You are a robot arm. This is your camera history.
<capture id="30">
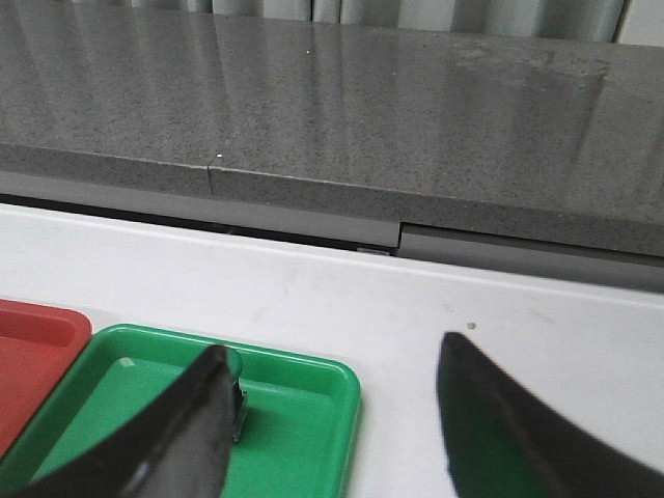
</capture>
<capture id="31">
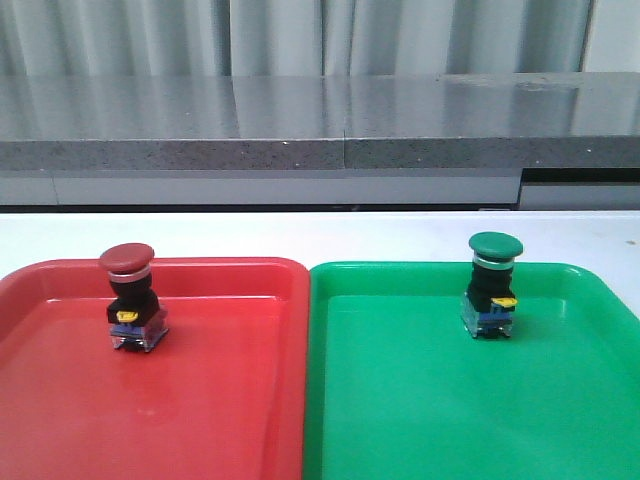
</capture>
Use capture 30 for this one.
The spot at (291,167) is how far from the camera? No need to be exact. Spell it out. fifty-nine centimetres
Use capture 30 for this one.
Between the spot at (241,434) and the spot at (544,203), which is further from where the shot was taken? the spot at (544,203)
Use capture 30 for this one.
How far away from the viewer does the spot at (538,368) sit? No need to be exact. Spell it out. forty-nine centimetres
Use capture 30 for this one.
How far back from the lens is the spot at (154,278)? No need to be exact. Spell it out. fifty-eight centimetres
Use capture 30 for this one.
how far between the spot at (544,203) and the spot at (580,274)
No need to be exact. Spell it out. eleven centimetres
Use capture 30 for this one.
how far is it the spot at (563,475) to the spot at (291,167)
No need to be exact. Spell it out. fifty-four centimetres
